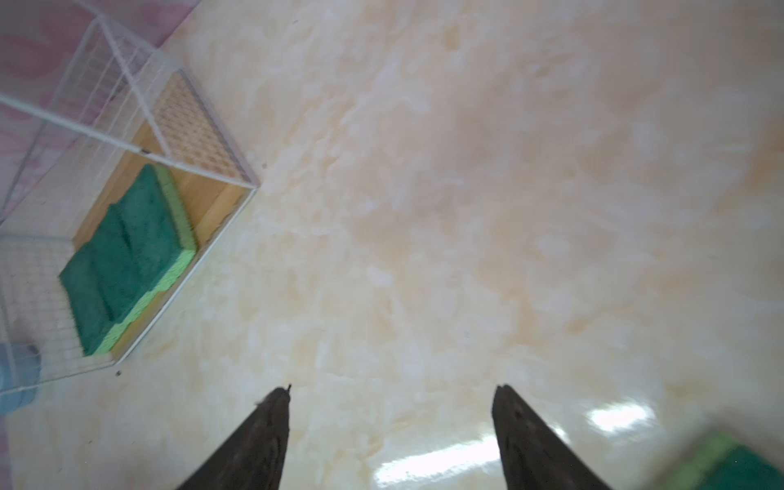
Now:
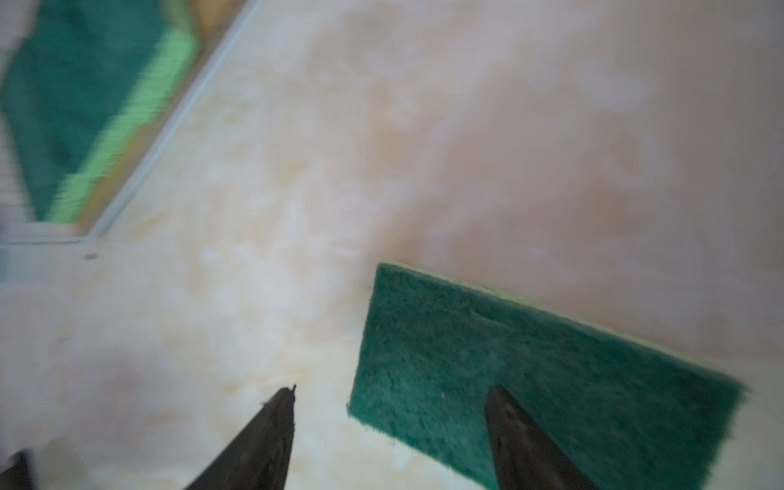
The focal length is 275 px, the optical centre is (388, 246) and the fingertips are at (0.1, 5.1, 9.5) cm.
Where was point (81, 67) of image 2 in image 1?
[128, 265]
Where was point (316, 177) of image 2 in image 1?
[265, 315]
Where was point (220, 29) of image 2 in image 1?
[209, 240]
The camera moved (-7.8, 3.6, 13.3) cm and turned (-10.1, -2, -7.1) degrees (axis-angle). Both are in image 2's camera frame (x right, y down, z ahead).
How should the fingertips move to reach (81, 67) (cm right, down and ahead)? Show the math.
In image 1: (128, 265)
Lens distortion: small, but non-square pixels can throw off triangulation
Depth by eye: about 17.4 cm
Right of the camera: about -19.5 cm
Down from the camera: about -10.6 cm
From the fingertips = (right, down, depth) - fingertips = (-19.5, -10.6, 17.4) - (0.1, 5.1, 9.5) = (-19.6, -15.7, 7.9) cm
If I closed now, would that point be between the fingertips? no
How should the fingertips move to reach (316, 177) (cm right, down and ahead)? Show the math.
In image 1: (265, 315)
Lens distortion: small, but non-square pixels can throw off triangulation
Depth by eye: about 15.0 cm
Right of the camera: about -4.0 cm
Down from the camera: about -3.5 cm
From the fingertips = (right, down, depth) - fingertips = (-4.0, -3.5, 15.0) - (0.1, 5.1, 9.5) = (-4.1, -8.6, 5.5) cm
If I closed now, would that point be between the fingertips? no
